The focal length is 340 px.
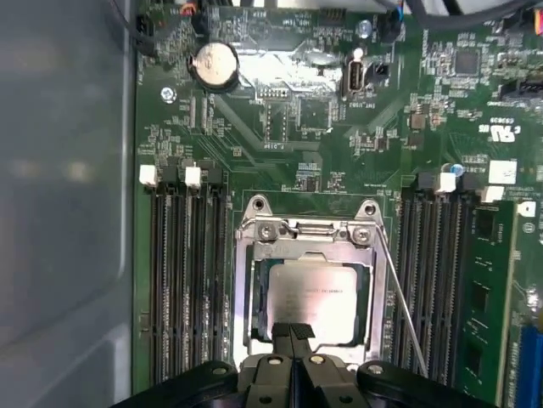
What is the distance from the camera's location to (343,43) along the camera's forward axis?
0.166m

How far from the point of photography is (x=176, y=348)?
0.174 metres

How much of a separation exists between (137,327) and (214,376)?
0.090 meters

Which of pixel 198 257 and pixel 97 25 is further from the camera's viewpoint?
pixel 198 257

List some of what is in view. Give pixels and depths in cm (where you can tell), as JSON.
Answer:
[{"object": "metal-framed socket", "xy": [251, 280], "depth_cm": 17.0}, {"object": "thin socket lever wire", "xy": [402, 297]}, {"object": "cpu", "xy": [316, 291], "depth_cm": 16.6}]

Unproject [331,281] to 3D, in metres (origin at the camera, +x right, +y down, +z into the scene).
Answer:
(0.030, 0.036, 0.165)

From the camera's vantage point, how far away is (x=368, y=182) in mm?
170

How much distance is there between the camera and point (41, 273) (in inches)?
4.20

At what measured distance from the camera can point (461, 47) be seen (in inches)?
6.52

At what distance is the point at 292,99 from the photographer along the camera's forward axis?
0.167 meters

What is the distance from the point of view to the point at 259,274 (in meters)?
0.169

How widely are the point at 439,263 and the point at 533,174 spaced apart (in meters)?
0.066

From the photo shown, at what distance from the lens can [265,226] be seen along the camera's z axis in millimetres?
166

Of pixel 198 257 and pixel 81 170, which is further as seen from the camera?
pixel 198 257

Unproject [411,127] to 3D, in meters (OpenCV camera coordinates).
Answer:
(0.070, -0.041, 0.166)

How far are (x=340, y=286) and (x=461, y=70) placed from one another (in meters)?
0.123

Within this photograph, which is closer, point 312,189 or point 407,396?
point 407,396

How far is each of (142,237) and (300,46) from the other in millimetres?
124
